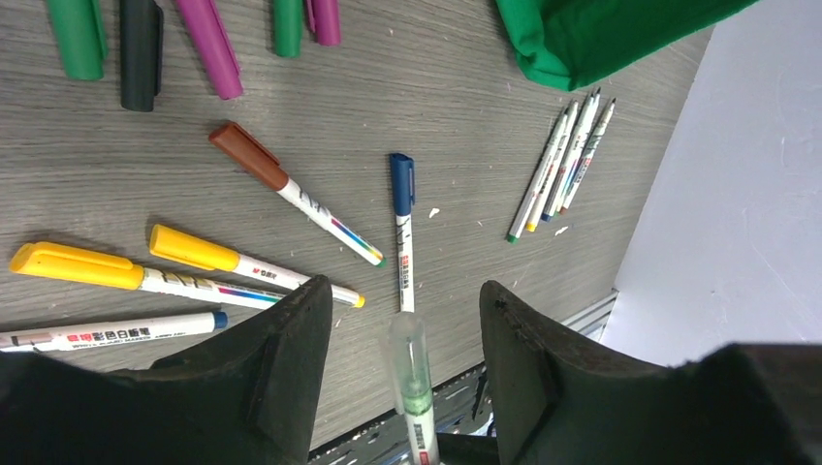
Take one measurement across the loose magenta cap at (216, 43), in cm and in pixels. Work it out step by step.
Real size ≈ 1.3 cm
Edge pixels: (199, 52), (228, 38)
Size in pixels = √((228 − 199)² + (52 − 38)²) = 32 px
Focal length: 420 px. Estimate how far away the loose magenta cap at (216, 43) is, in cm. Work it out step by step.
Depth = focal length × real size ÷ size in pixels = 420 × 1.3 ÷ 32 = 17.1 cm
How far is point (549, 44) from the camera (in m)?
0.30
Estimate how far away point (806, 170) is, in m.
0.55
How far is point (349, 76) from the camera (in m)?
0.22
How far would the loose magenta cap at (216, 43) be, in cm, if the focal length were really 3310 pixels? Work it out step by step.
Depth = focal length × real size ÷ size in pixels = 3310 × 1.3 ÷ 32 = 134.5 cm
